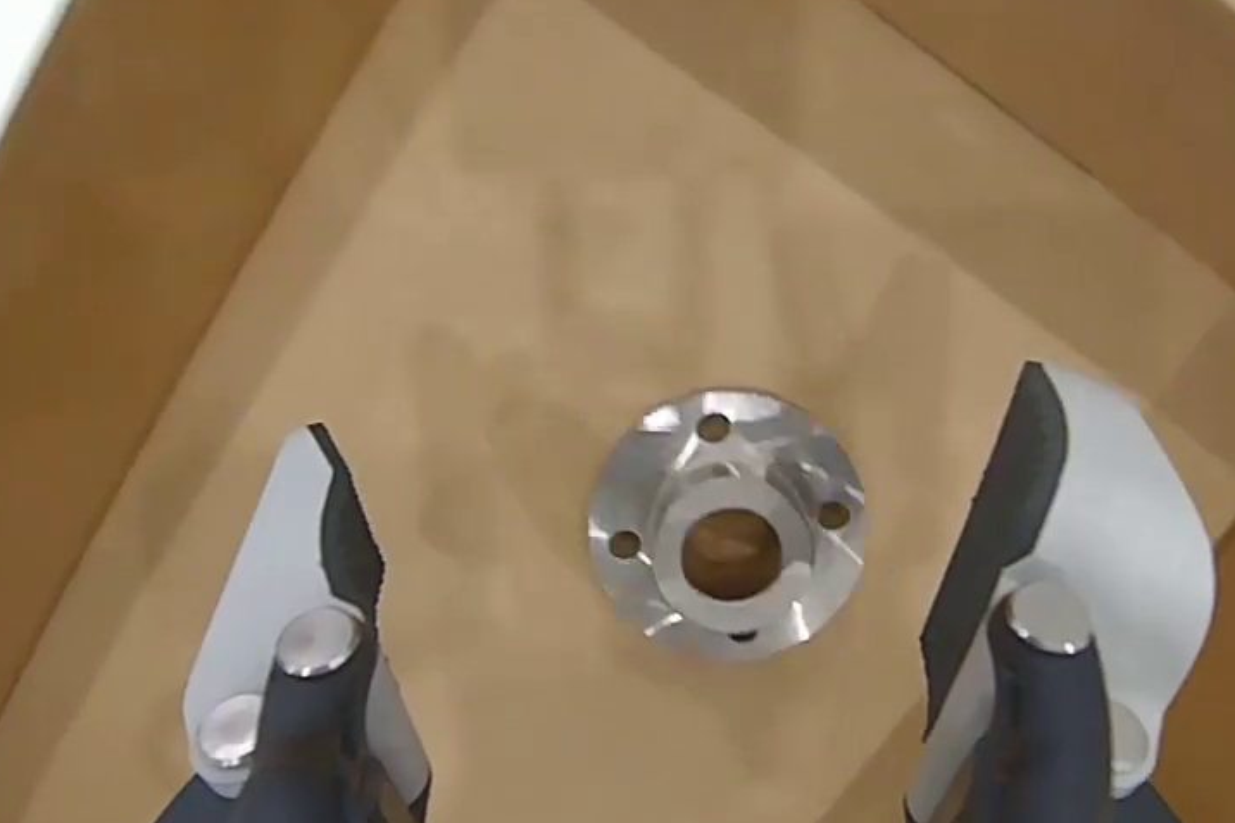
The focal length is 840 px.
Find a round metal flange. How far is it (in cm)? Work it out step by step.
Position in the image: (727, 540)
Edge pixels: (589, 524), (865, 524)
Span in the image = 865 - 589 = 276 px
Real span ~ 5.5 cm
Depth = focal length * real span / span in the image = 840 * 5.5 / 276 = 16.7 cm
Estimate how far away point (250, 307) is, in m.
0.162
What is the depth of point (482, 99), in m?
0.162
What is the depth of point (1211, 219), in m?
0.158
